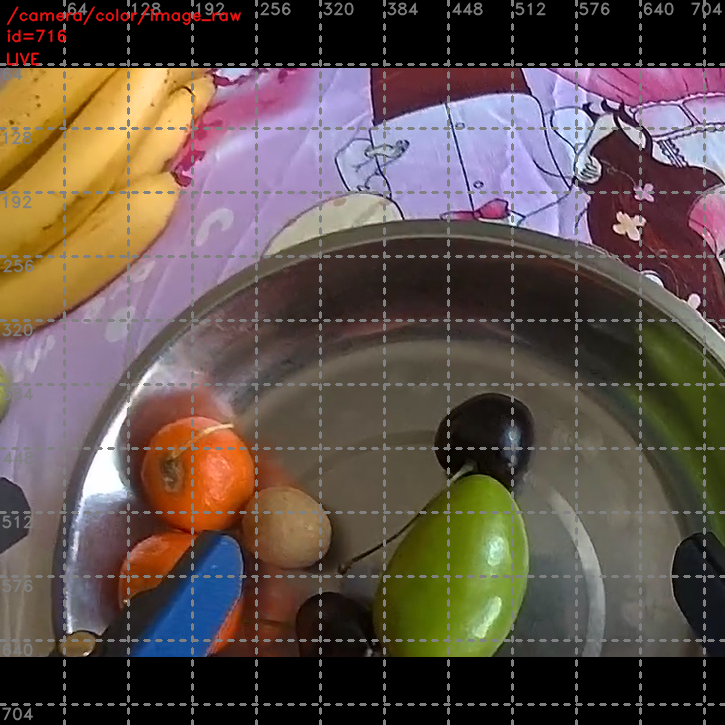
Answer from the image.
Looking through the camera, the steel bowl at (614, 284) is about 137 millimetres away.
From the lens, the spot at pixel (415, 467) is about 163 millimetres away.
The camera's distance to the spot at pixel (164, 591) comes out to 85 millimetres.
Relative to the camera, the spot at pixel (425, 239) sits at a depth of 159 millimetres.
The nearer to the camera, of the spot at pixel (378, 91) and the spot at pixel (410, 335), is the spot at pixel (410, 335).
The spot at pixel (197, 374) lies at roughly 173 millimetres from the camera.
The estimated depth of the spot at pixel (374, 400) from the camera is 175 millimetres.
